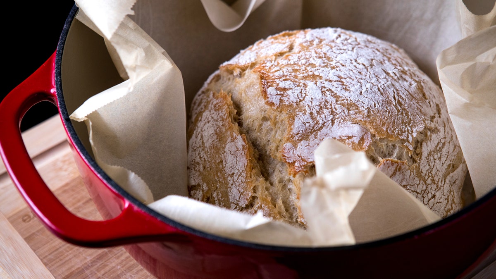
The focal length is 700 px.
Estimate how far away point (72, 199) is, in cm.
57.7
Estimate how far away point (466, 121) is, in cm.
50.1
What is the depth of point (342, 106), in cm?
49.9
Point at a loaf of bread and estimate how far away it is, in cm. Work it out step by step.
Location: (312, 109)
Edges: (189, 127), (449, 119)
Size in the image = √((449 - 189)² + (127 - 119)²) = 260 px
Physical size ≈ 19.0 cm
Depth = focal length · physical size / size in the image = 700 · 19.0 / 260 = 51.2 cm
